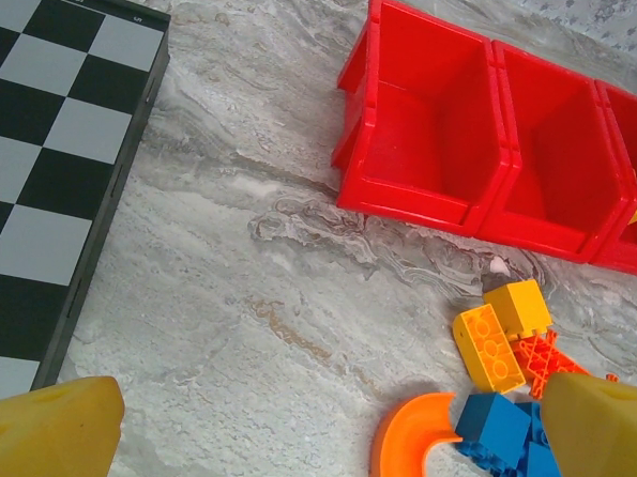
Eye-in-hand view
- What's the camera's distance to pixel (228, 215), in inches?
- 12.3 inches
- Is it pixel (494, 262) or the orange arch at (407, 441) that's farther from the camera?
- pixel (494, 262)
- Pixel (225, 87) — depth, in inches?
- 14.2 inches
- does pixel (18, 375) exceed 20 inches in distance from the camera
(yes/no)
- no
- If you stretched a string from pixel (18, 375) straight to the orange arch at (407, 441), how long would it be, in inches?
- 8.9 inches
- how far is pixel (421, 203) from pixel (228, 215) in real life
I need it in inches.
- 5.8 inches
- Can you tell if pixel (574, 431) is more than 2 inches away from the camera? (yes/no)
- yes
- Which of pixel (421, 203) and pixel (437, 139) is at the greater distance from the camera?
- pixel (437, 139)
